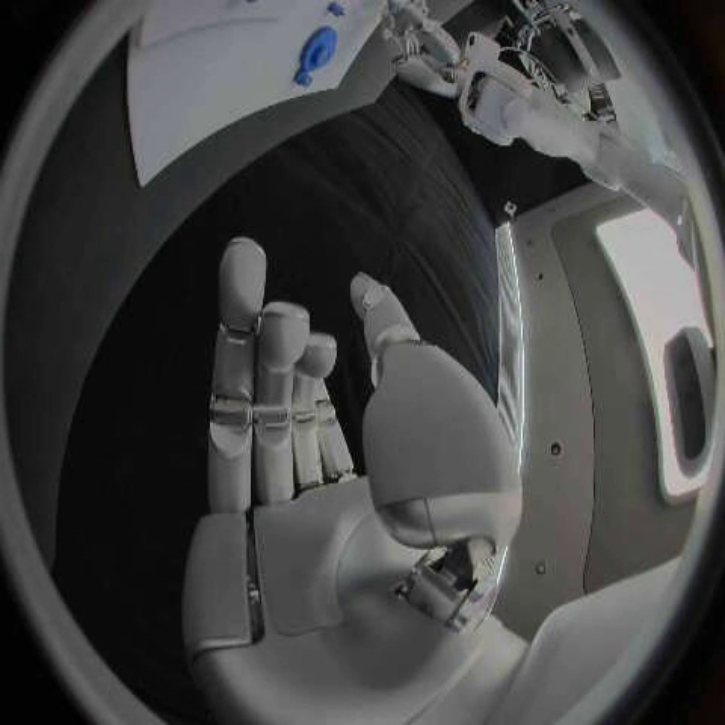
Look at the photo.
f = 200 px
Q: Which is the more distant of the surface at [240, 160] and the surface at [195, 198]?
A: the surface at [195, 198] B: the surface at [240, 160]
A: B
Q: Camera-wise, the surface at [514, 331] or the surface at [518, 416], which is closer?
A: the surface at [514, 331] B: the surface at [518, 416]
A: B
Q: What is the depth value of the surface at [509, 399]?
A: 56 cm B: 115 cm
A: B
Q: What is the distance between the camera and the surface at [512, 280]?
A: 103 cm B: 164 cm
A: B
